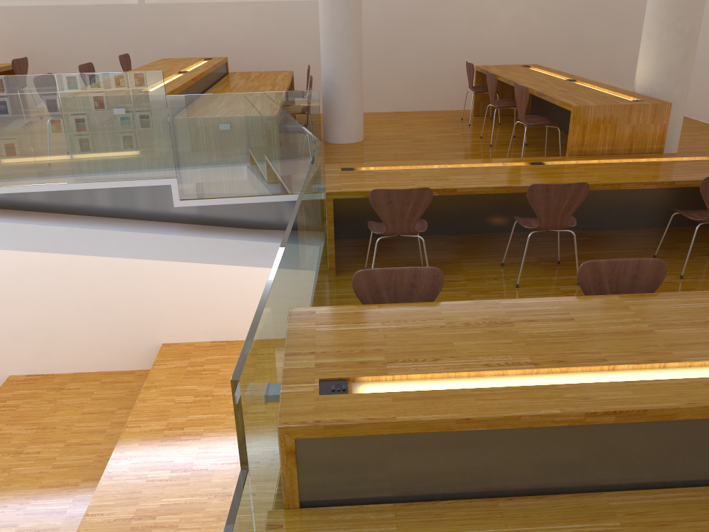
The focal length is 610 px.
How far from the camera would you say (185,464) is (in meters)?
6.90

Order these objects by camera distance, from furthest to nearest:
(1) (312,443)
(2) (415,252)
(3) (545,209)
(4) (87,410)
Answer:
(4) (87,410) > (2) (415,252) > (3) (545,209) > (1) (312,443)

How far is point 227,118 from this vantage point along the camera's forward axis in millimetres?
4466

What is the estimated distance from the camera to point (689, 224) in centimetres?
501

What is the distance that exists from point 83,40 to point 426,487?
7.59 meters

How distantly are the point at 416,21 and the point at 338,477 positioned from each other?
23.0 feet

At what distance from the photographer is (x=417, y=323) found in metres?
2.34

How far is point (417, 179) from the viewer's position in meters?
4.23

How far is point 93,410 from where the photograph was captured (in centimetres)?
860

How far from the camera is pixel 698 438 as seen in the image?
74.9 inches

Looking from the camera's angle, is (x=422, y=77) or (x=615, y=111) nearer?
(x=615, y=111)

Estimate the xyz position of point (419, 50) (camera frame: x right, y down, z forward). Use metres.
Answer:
(0.83, -2.76, 7.89)

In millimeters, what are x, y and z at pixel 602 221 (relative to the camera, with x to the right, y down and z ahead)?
(1997, -360, 4953)

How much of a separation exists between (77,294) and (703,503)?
8741 mm

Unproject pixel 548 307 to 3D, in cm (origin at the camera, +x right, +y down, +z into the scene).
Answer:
(77, 17, 244)

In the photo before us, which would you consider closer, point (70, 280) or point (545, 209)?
point (545, 209)

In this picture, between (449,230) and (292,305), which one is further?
(449,230)

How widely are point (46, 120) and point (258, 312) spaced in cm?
311

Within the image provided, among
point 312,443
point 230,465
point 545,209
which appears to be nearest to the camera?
point 312,443

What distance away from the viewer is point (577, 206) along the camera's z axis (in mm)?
3833

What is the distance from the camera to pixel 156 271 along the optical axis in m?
8.89

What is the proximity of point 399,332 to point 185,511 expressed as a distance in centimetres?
494

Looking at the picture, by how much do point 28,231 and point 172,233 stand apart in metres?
1.03
